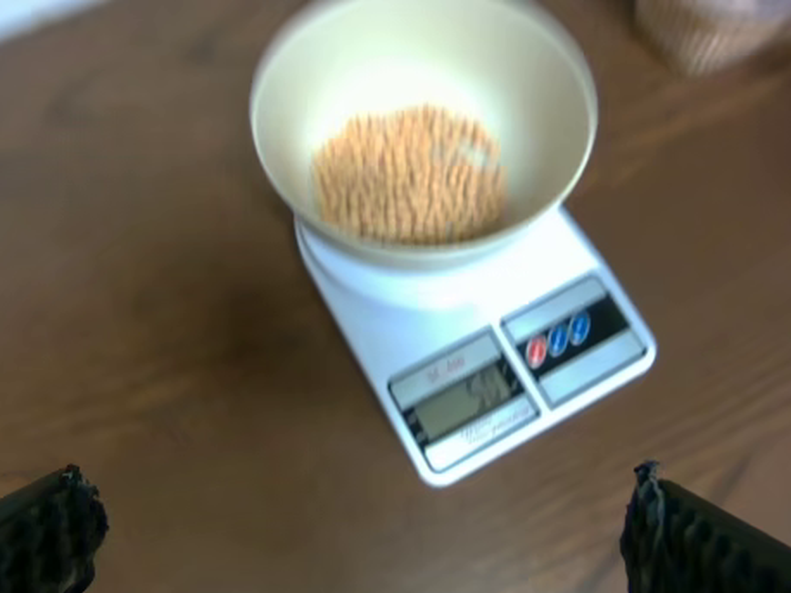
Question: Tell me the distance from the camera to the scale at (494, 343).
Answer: 310mm

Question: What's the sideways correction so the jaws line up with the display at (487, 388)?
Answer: Right: 65mm

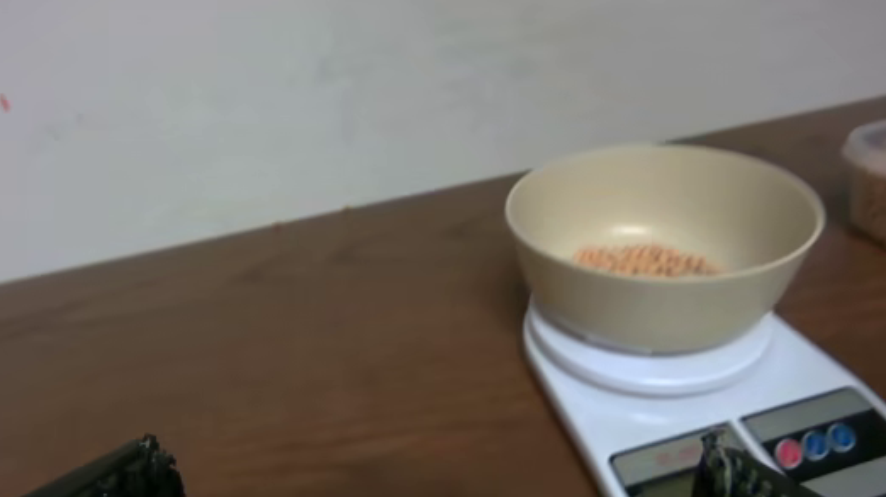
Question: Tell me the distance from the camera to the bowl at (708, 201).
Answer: 359mm

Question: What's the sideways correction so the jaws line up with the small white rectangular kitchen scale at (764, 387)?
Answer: Right: 173mm

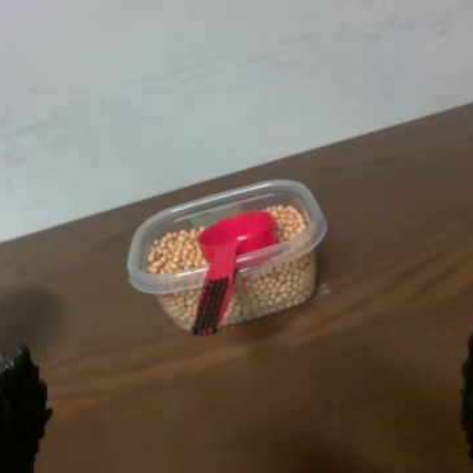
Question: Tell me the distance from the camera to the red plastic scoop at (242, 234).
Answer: 351mm

